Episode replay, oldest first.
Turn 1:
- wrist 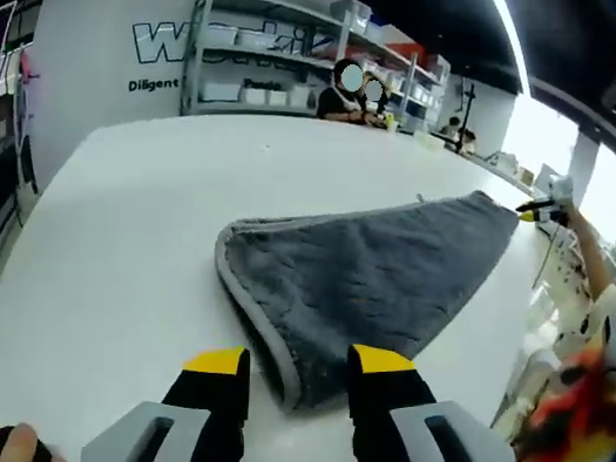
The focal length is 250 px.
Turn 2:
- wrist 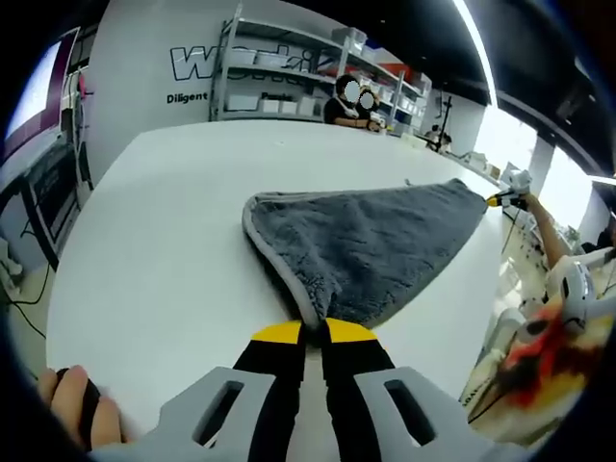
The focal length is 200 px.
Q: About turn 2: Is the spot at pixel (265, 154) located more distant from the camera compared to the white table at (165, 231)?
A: yes
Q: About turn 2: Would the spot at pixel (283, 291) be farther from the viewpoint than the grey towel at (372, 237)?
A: no
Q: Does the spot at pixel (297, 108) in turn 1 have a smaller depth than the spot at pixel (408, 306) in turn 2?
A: no
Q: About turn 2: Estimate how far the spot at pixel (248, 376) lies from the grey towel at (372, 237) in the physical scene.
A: 17.4 cm
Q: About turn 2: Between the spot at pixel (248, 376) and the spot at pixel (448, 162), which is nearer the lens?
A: the spot at pixel (248, 376)
